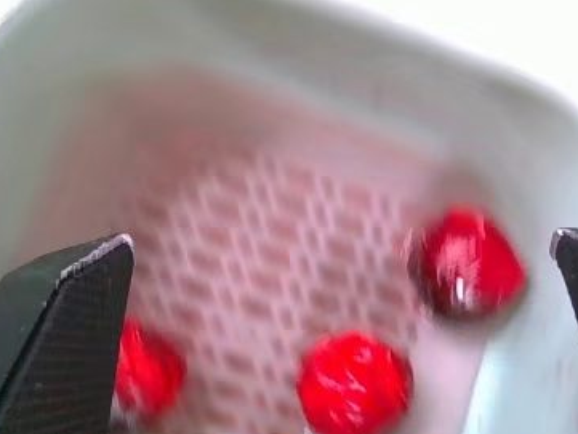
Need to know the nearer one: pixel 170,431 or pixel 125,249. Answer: Going with pixel 125,249.
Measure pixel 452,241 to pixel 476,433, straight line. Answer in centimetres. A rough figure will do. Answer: Around 5 cm.
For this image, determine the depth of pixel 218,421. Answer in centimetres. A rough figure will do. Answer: That's 18 cm.
